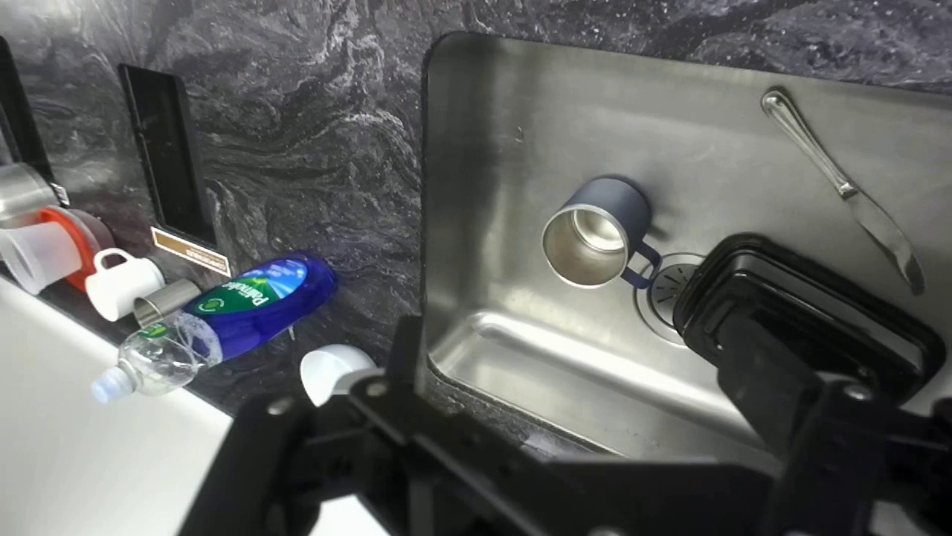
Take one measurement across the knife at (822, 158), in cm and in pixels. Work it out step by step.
True size ≈ 22.0 cm
Edge pixels: (767, 91), (924, 281)
Size in the image = √((924 - 767)² + (281 - 91)²) = 246 px
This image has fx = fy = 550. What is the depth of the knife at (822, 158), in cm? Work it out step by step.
Distance from the camera = focal length · true size / size in the image = 550 · 22.0 / 246 = 49.2 cm
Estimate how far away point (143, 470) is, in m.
0.875
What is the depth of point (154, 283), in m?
0.903
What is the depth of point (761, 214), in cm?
53.7
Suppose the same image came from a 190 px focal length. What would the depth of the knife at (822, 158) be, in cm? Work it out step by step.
Distance from the camera = focal length · true size / size in the image = 190 · 22.0 / 246 = 17.0 cm
